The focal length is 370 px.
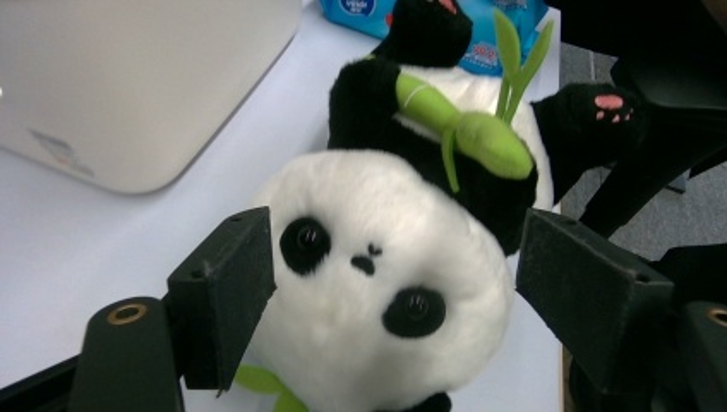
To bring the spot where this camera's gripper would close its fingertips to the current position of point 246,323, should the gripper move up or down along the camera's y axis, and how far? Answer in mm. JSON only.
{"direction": "down", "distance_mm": 18}

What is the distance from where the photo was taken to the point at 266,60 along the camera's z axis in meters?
0.32

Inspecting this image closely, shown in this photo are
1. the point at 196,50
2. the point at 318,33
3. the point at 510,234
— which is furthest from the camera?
the point at 318,33

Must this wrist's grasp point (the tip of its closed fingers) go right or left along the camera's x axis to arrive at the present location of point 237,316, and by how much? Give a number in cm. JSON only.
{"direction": "left", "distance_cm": 3.6}

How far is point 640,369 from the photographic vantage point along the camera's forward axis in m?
0.07

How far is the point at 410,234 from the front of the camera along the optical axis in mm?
139

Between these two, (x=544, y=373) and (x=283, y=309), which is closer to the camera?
(x=283, y=309)

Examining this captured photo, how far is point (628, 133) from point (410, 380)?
176mm

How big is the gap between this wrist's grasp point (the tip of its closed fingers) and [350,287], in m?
0.04

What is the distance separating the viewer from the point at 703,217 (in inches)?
48.63

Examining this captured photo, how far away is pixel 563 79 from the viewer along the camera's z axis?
150.9 centimetres

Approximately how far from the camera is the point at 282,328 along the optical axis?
151 mm

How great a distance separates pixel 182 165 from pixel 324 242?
0.16m

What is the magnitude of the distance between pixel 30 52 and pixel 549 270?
0.687 ft

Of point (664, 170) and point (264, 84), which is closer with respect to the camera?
point (264, 84)

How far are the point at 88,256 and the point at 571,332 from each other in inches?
10.41

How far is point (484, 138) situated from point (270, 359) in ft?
0.43

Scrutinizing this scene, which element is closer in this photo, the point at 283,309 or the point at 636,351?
the point at 636,351

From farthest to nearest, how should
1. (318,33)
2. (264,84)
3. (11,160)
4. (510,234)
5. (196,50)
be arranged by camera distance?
(318,33), (264,84), (11,160), (196,50), (510,234)

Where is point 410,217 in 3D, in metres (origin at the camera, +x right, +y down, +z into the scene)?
(0.018, 0.004, 0.141)

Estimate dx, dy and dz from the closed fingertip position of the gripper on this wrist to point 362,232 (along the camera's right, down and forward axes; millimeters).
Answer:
(-10, 3, 28)

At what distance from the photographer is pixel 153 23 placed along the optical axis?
0.18m

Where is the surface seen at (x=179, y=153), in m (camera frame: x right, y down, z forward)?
(-0.125, -0.036, 0.252)

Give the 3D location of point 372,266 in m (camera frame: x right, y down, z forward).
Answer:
(0.004, 0.023, 0.140)

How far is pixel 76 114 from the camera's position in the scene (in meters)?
0.18

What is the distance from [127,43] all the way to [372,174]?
5.15 inches

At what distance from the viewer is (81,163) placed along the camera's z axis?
216mm
